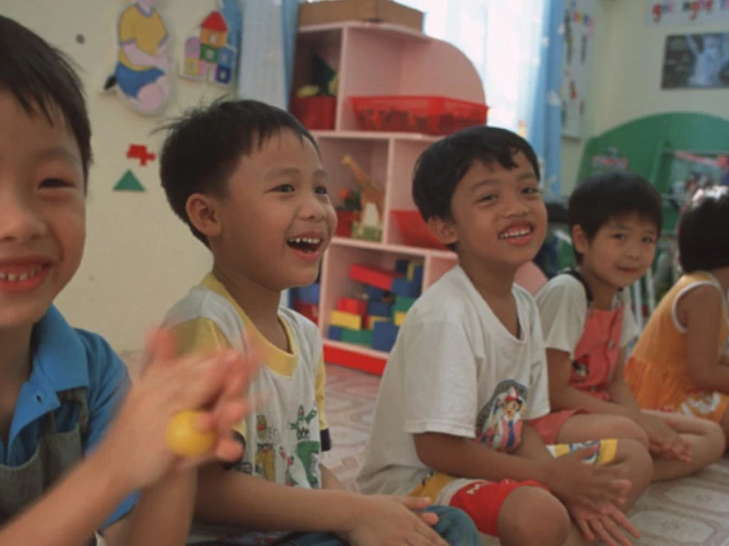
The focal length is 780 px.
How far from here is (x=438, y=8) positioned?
335 centimetres

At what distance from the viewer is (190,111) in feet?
3.43

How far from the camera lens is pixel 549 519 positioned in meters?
1.09

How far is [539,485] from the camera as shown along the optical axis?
1172 millimetres

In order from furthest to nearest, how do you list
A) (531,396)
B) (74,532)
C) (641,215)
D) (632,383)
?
(632,383), (641,215), (531,396), (74,532)

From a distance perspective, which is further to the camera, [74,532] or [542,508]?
[542,508]

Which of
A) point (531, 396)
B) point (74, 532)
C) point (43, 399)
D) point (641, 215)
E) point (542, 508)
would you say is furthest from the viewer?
point (641, 215)

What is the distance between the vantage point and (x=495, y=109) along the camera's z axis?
3.84m

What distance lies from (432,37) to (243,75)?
74cm

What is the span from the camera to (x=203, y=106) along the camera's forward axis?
105cm

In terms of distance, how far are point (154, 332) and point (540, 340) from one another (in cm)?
95

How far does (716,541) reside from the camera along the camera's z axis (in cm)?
145

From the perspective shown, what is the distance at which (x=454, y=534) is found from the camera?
0.93 metres

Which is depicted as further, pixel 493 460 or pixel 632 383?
pixel 632 383

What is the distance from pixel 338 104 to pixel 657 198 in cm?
129

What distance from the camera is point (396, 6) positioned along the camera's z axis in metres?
2.62

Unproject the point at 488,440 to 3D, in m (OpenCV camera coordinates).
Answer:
(0.20, 0.27, 1.26)

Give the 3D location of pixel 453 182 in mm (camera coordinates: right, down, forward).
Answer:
(147, -151, 1323)

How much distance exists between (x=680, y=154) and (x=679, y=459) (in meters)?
3.61

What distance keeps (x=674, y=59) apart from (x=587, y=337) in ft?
12.8

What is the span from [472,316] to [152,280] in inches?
59.4

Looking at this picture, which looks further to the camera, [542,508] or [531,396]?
[531,396]

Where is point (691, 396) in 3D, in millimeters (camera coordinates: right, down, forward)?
(806, 307, 2001)
